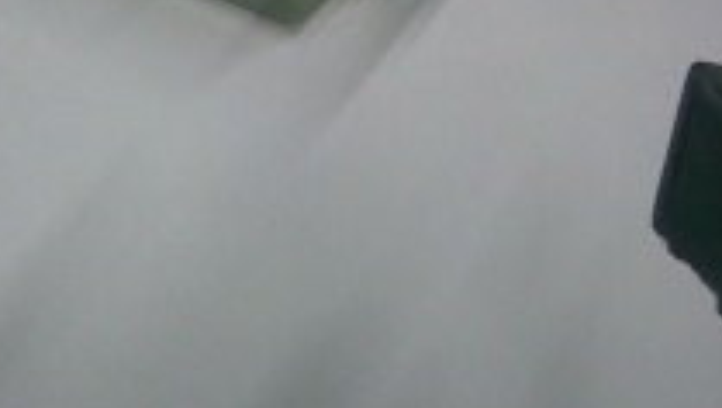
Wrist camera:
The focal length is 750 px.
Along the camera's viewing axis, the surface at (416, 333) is fourteen centimetres out.
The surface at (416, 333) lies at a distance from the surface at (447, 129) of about five centimetres.
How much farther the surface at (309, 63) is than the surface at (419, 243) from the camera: three centimetres.
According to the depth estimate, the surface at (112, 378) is fourteen centimetres from the camera.
